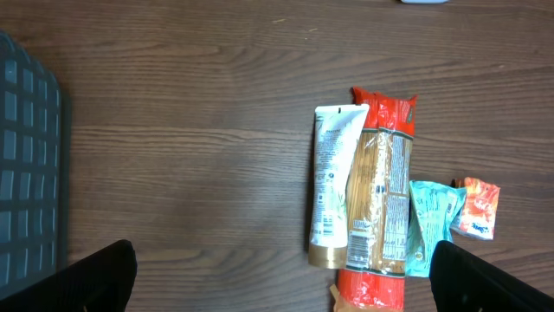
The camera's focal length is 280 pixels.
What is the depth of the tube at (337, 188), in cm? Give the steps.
Real span: about 21.1 cm
Edge pixels: (334, 268), (342, 104)
Span in the image = sqrt((342 - 334)^2 + (268 - 104)^2) = 164 px
Distance = focal length * real span / span in the image = 280 * 21.1 / 164 = 36.0 cm
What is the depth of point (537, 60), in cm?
45.0
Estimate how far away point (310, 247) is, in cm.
34.4
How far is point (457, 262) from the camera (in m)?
0.075
